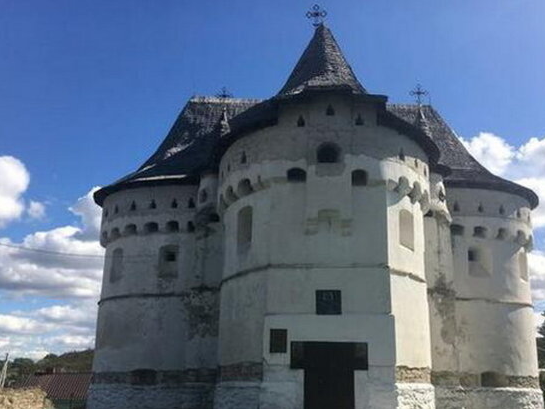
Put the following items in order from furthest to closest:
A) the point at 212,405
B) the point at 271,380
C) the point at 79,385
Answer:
the point at 79,385
the point at 212,405
the point at 271,380

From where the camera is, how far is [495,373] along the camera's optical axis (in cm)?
2410

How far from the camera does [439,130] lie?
29008 mm

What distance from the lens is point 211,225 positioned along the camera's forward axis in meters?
25.2

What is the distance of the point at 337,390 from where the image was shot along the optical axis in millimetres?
18061

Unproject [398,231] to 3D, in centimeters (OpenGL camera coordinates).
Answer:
(378, -81, -1970)

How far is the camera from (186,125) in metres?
31.1

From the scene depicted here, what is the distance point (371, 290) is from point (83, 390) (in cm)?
3217

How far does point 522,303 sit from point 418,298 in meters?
7.67

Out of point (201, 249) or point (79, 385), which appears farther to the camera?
point (79, 385)

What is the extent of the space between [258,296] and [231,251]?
2375 mm

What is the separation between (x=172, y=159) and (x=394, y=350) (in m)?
14.3

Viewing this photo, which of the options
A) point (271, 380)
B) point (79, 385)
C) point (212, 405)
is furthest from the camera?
point (79, 385)

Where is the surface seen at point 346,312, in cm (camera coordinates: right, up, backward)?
(209, -304, -1854)

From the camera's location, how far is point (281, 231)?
63.9 feet

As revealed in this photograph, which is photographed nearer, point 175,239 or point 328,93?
point 328,93

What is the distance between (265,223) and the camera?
19.9 meters

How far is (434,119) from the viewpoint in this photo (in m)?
29.6

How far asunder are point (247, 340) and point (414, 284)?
17.4ft

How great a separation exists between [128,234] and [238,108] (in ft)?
28.0

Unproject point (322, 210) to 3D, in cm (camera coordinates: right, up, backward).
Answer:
(147, -18, -1931)

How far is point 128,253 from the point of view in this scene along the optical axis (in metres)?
26.7

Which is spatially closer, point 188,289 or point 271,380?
point 271,380
